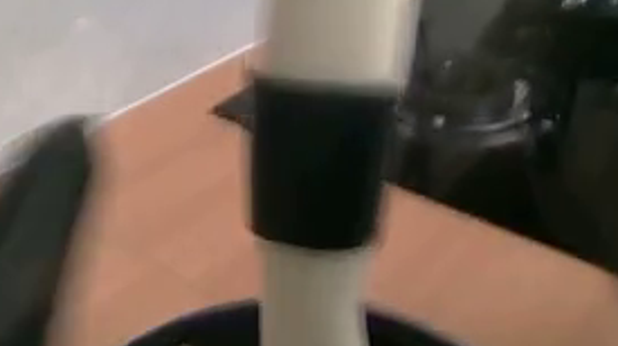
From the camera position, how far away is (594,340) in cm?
48.0

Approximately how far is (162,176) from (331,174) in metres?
0.54

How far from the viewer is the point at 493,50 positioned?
79.4 cm

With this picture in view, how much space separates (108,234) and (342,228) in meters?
0.47

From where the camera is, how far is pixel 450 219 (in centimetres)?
58.7

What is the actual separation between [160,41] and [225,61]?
0.334 ft

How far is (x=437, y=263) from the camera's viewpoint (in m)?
0.54

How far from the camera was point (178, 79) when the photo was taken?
0.81m

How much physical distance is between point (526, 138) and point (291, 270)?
0.58m

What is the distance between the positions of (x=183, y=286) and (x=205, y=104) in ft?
0.95

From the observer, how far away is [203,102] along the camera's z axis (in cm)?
76.9

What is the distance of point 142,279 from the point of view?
525 millimetres

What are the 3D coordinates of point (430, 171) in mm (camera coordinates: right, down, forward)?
(104, -2, 634)

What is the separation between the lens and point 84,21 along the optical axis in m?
0.67

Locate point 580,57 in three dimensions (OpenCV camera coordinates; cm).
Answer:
(28.2, -12.1, 76.2)

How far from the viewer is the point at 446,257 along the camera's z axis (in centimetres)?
55.0

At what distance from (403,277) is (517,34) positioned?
1.335 ft

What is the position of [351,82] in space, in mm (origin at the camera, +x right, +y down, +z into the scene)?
(7, -16, 124)

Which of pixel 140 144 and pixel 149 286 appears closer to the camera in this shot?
pixel 149 286
